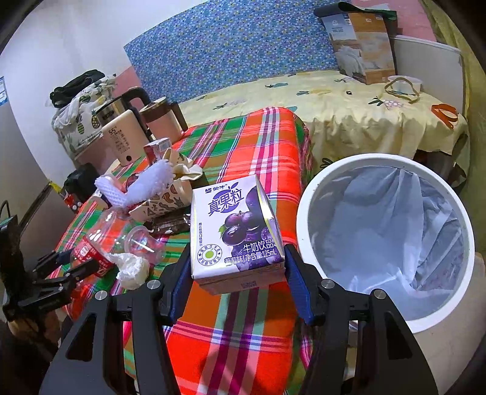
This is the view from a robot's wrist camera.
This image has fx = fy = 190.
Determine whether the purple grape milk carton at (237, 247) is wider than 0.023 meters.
yes
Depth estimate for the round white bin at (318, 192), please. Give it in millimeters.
~215 millimeters
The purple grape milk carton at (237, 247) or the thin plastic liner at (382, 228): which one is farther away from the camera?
the thin plastic liner
